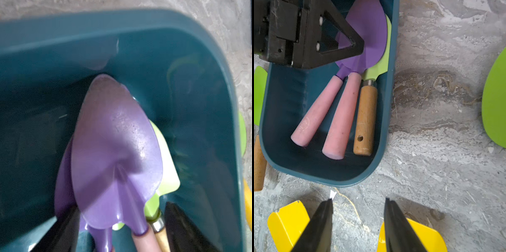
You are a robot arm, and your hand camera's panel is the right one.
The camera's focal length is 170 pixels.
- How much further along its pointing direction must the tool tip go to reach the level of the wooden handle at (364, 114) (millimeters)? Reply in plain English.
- Depth-wise, along the approach, the wooden handle at (364, 114) lies in front of the fingers by 120 mm.
